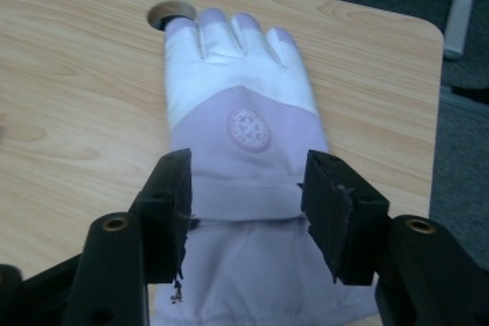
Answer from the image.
(1) Before I pick it up, is the round embossed badge wider than 1 centimeter?
Solution: Yes.
